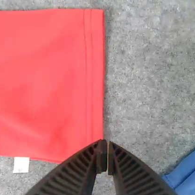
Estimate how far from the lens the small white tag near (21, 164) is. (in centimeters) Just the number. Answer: 23.1
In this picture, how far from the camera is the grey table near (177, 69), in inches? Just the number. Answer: 9.1
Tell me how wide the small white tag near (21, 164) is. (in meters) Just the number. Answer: 0.016
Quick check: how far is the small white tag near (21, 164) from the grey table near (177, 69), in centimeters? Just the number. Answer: 20.0
